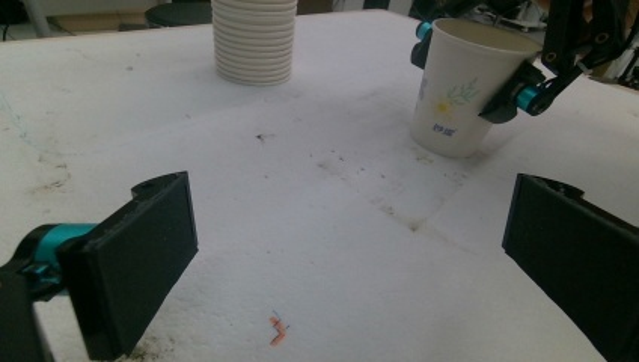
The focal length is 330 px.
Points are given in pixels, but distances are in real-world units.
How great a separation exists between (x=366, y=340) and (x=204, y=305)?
0.211 ft

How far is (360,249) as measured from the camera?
161mm

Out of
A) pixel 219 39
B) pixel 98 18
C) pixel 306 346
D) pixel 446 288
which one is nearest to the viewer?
pixel 306 346

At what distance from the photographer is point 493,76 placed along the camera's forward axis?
0.20 meters

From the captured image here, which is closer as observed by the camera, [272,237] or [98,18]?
[272,237]

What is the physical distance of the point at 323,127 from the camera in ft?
0.84

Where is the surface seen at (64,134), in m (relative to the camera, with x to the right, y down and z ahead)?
(-0.159, -0.028, 0.202)

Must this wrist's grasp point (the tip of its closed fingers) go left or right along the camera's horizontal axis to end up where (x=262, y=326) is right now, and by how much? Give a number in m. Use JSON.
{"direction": "left", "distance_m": 0.032}

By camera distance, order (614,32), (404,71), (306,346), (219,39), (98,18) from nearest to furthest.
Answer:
(306,346) < (614,32) < (219,39) < (404,71) < (98,18)

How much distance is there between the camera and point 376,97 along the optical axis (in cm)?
32.1

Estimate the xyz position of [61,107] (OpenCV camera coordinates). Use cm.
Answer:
(-17.9, -5.0, 22.4)

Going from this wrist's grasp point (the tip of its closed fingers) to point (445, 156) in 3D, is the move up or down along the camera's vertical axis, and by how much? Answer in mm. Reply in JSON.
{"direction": "up", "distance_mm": 25}

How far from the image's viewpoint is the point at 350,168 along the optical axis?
215 mm

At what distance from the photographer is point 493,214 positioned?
0.20 meters

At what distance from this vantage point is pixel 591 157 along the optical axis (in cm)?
28.5

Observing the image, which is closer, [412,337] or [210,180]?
[412,337]

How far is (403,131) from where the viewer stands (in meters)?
0.27

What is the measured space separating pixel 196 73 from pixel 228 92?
4.8 centimetres

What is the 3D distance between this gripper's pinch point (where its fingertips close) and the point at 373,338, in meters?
0.06

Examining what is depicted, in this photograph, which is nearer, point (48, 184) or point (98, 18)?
point (48, 184)

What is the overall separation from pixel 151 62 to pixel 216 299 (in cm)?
26.6

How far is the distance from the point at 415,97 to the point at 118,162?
0.888 ft

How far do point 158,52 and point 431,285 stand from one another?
332 mm

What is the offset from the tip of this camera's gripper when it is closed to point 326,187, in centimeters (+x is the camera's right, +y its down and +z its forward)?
(-0.6, -0.2, 8.4)

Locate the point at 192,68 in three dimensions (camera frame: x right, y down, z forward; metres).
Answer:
(-0.120, -0.105, 0.308)

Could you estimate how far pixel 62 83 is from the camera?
252 millimetres
